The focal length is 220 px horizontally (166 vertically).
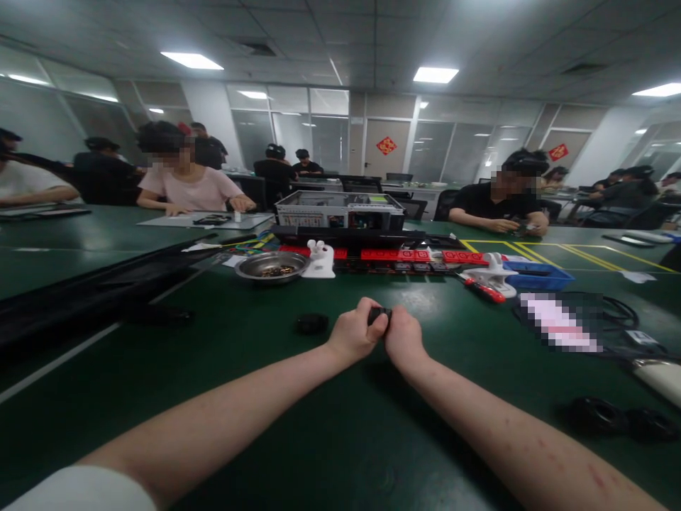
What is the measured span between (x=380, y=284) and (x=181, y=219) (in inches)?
39.65

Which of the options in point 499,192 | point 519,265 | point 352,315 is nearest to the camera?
point 352,315

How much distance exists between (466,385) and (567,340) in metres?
0.29

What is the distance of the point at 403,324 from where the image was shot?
10.52 inches

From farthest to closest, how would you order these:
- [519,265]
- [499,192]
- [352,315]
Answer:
1. [499,192]
2. [519,265]
3. [352,315]

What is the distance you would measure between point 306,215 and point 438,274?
1.536ft

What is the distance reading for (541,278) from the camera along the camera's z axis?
1.595 feet

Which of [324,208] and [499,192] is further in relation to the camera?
[499,192]

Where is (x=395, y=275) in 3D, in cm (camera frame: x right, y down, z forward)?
(14.9, 7.0, 57.6)

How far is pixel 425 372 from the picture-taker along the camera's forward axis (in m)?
0.23

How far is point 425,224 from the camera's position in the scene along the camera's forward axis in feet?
4.02

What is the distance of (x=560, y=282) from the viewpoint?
485 millimetres

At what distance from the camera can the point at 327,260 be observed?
23.37 inches

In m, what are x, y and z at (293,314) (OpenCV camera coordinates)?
(-0.092, 0.158, 0.457)

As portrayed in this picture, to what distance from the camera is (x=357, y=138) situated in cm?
524.7

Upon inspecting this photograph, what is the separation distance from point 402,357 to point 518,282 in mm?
455

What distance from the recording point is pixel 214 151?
5.57m

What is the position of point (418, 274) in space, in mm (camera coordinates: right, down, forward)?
(214, 67, 580)

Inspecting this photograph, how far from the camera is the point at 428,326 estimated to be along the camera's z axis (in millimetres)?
401

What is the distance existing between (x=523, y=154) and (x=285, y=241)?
1312 mm

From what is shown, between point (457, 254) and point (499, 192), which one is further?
point (499, 192)

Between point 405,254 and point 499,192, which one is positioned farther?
point 499,192

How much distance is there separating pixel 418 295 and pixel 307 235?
15.49 inches
